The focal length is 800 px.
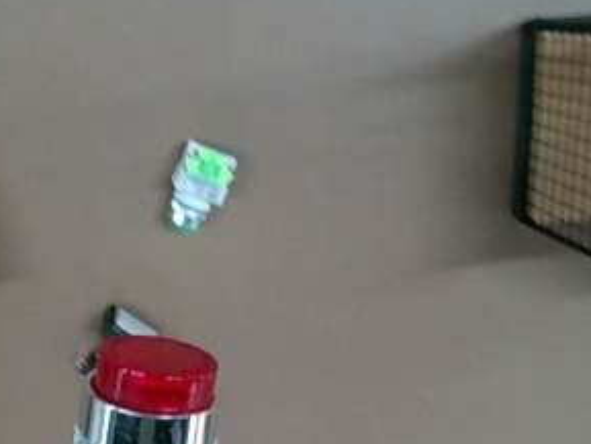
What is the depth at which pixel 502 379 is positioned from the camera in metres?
0.719

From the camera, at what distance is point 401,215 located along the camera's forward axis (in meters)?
0.653

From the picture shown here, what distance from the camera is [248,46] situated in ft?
1.918

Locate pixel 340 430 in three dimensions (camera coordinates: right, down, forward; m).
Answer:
(0.037, 0.181, 0.693)

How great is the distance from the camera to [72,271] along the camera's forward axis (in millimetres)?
596

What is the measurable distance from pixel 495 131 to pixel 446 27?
0.305 feet

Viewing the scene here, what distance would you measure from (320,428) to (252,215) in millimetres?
202

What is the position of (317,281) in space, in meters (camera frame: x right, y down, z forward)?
(0.016, 0.048, 0.649)

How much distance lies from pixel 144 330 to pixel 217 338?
6.6 centimetres

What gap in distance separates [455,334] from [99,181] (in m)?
0.327

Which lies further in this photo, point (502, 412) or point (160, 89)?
point (502, 412)

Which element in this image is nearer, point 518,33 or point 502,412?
point 518,33

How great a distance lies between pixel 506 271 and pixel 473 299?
0.036m

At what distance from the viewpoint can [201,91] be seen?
584mm

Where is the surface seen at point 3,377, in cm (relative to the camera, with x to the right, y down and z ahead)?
(-23.3, 12.4, 60.4)

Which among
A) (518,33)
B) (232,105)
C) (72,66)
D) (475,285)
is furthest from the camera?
(475,285)

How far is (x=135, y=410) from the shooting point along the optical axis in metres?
0.137

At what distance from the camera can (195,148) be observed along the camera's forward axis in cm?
57.4

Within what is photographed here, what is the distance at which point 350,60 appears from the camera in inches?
23.90

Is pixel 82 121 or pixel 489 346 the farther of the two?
pixel 489 346

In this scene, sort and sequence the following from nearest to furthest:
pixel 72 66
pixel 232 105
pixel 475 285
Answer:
pixel 72 66 → pixel 232 105 → pixel 475 285

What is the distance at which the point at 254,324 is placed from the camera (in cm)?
64.6

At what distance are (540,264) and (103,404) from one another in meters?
0.605
